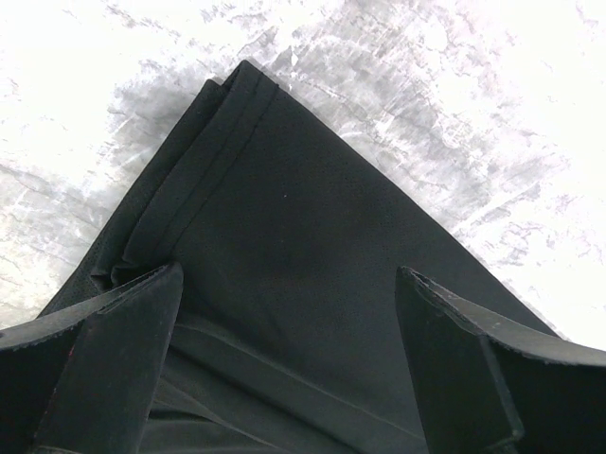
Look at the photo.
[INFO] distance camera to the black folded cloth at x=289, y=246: 16.0 cm
